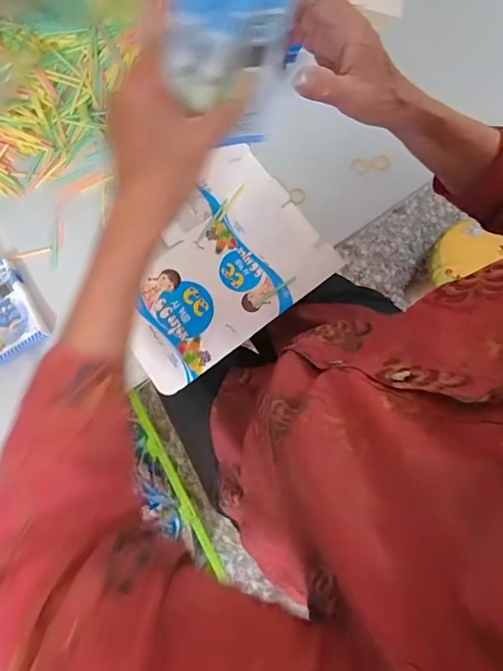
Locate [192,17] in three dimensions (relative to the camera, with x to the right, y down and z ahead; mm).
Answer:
(-32, -171, 195)

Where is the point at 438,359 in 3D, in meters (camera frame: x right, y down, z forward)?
(0.126, 0.013, 0.298)

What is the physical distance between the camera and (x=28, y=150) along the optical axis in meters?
0.477

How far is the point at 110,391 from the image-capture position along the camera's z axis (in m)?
0.237

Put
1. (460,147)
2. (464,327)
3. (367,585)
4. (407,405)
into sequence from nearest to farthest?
(367,585) → (407,405) → (464,327) → (460,147)

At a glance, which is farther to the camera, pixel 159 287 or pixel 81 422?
pixel 159 287

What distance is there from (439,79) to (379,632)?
95.4cm

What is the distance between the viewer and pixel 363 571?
174 millimetres

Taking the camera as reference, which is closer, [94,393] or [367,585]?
[367,585]

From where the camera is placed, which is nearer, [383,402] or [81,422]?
[81,422]

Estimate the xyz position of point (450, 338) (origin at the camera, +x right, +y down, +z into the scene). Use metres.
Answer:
(0.138, -0.002, 0.306)

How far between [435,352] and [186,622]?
0.223 m

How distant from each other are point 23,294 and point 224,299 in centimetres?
23.1

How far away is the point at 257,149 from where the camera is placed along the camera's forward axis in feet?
1.627

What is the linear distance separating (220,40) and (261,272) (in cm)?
29.1

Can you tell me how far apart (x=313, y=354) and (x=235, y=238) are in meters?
0.177

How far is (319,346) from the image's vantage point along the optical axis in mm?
414

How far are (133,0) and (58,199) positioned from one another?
0.835ft

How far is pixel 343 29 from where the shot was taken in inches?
10.42

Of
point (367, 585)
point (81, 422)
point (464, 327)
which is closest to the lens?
point (367, 585)

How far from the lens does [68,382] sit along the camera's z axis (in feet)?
0.744

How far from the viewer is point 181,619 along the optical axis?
182 mm

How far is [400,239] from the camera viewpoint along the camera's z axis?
1.231 meters
